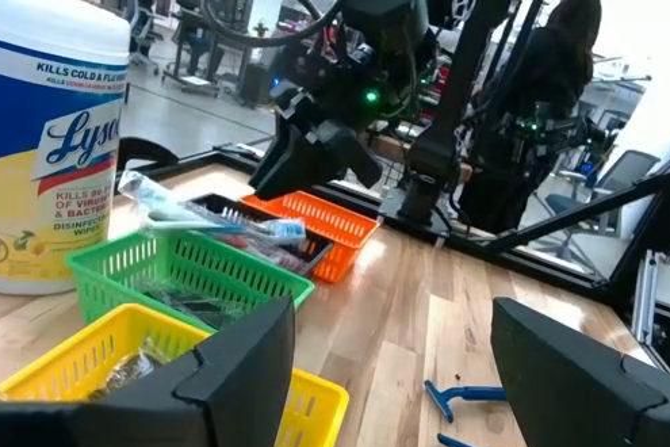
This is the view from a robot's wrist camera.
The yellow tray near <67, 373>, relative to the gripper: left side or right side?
Left.
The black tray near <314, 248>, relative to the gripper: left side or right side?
Left.
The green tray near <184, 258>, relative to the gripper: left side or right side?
Left.
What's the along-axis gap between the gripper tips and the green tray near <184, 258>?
28cm.
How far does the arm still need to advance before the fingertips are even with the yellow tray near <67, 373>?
10cm.
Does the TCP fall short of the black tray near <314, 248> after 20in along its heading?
No.
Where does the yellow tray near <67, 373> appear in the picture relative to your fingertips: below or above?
Below.
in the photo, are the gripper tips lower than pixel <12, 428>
No.
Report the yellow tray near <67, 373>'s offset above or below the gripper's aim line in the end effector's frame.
Down by 9cm.
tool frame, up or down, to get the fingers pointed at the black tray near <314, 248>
Down.
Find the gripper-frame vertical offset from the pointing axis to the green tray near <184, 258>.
Down by 9cm.
